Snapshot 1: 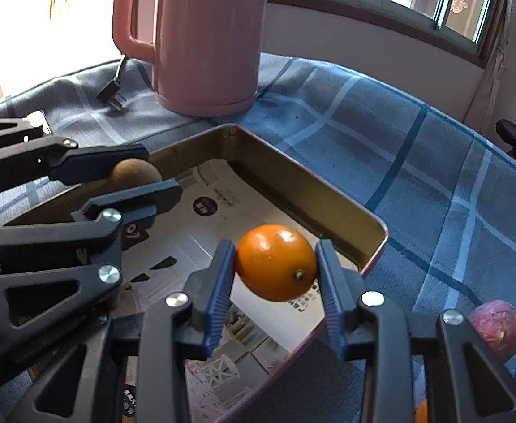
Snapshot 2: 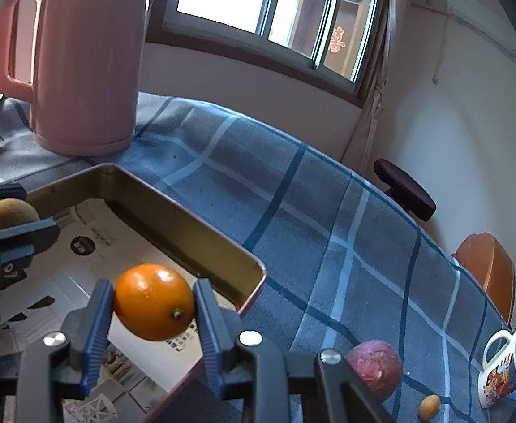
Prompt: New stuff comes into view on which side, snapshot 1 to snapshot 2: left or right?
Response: right

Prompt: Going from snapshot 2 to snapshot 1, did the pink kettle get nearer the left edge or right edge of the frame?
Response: right edge

